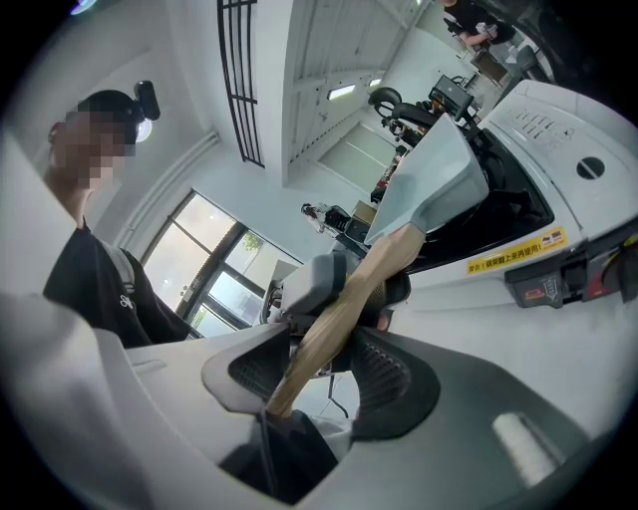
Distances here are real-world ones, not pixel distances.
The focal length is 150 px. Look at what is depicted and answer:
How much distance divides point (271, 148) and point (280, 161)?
0.282 m

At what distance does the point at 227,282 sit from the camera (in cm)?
271.6

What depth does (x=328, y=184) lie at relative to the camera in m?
3.385

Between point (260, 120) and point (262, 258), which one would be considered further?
point (262, 258)

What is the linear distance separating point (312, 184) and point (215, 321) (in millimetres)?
3573

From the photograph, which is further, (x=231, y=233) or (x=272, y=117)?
(x=231, y=233)

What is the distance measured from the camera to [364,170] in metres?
3.835

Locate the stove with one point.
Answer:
(558, 109)

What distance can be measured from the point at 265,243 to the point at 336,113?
4024 mm

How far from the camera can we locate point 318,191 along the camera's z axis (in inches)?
129.32

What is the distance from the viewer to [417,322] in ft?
0.652

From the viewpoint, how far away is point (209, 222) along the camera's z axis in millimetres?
2878

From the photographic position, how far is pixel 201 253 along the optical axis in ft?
8.808

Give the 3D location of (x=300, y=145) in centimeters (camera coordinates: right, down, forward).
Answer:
(-49.1, -248.1, 305.8)

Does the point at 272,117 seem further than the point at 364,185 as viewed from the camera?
No

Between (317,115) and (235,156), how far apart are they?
2.170 meters

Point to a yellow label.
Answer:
(504, 253)

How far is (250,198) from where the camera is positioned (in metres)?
2.958

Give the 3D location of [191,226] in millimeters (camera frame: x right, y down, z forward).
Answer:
(-2931, -589, 2766)
